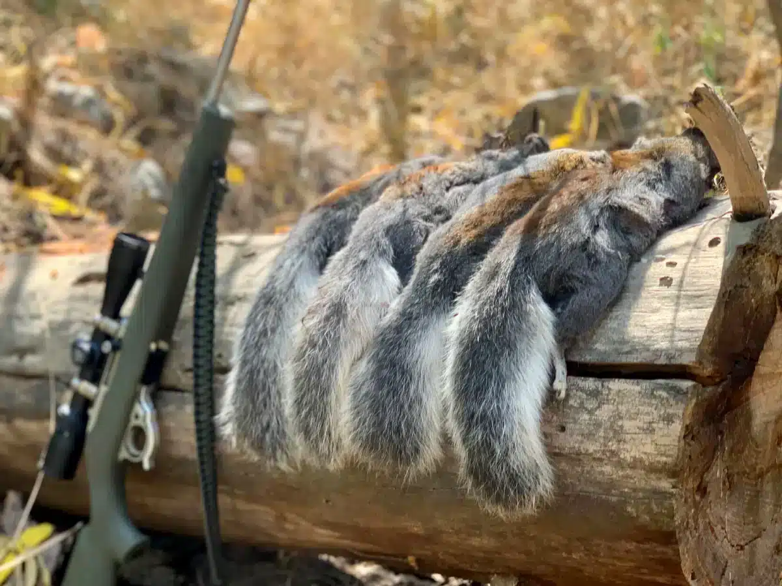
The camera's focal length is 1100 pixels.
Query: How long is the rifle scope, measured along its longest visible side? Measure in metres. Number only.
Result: 0.28
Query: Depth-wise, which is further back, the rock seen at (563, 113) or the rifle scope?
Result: rock
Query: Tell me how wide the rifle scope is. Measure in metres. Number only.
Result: 0.04
